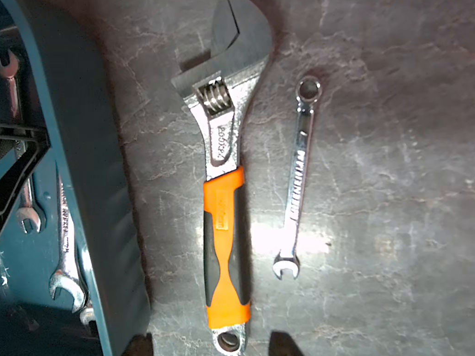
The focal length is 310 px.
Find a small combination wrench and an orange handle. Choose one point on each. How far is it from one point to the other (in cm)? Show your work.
Small combination wrench: at (298, 179), depth ≈ 17.1 cm
Orange handle: at (224, 212), depth ≈ 17.6 cm
Offset in the image plane ≈ 4.4 cm
Depth offset = 17.6 - 17.1 = 0.5 cm
Distance = sqrt(offset in the image plane^2 + depth offset^2) = sqrt(4.4^2 + 0.5^2) = 4.4 cm
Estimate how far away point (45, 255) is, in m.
0.243
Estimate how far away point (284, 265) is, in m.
0.187
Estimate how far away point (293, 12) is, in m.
0.153
